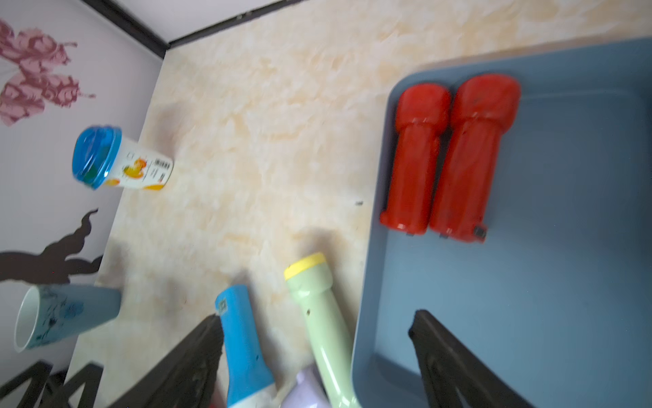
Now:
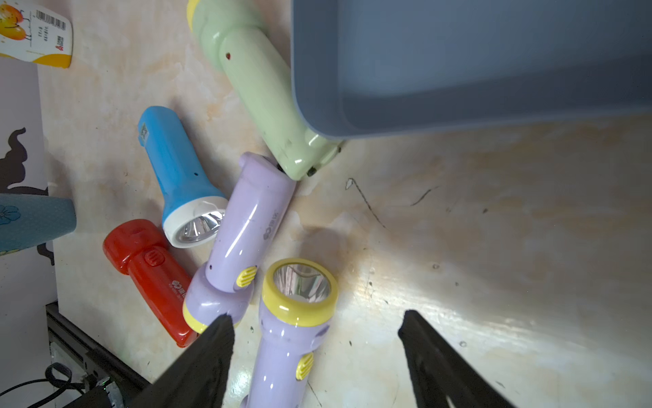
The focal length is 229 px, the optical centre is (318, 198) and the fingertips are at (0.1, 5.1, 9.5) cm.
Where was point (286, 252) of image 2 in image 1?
out of view
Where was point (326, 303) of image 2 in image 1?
out of view
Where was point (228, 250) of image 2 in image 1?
out of view
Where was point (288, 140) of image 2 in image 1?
[341, 394]
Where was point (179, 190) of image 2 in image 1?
[246, 378]
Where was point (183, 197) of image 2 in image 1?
[248, 387]
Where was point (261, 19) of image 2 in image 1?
[331, 279]
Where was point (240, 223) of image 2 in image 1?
out of view
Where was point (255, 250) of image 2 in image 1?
out of view
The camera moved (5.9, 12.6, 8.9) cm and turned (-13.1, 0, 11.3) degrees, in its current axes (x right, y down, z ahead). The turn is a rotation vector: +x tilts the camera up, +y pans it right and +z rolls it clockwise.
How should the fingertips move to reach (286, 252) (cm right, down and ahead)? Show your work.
Same point in image 1: out of view, so can't triangulate
Depth ~ 17.3 cm
Right of the camera ~ -2.5 cm
Down from the camera ~ 3.8 cm
Offset = (right, down, depth) - fingertips = (-2.5, 3.8, 17.3) - (0.1, 5.1, 9.5) = (-2.6, -1.3, 7.8) cm
Would closing now pinch that exact spot? no
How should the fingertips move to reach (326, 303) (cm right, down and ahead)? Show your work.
Same point in image 1: out of view, so can't triangulate
Depth ~ 12.8 cm
Right of the camera ~ 0.5 cm
Down from the camera ~ 5.5 cm
Offset = (right, down, depth) - fingertips = (0.5, 5.5, 12.8) - (0.1, 5.1, 9.5) = (0.4, 0.4, 3.3) cm
Would closing now pinch that exact spot? no
